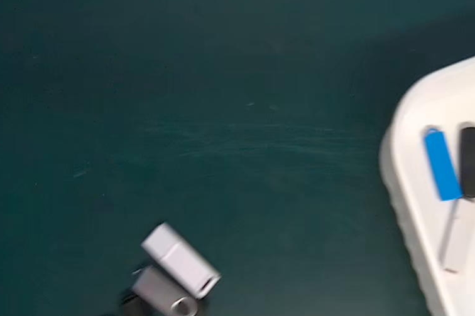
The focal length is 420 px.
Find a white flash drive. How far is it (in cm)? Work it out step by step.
Pixel: (168, 249)
Edge pixels: (151, 232), (210, 290)
Span in the image = √((210 - 151)² + (290 - 232)²) = 83 px
Actual span ≈ 5.6 cm
Depth = focal length × actual span / span in the image = 420 × 5.6 / 83 = 28.3 cm
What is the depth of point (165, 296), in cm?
29.1
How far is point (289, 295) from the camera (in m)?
0.308
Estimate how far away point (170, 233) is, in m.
0.299
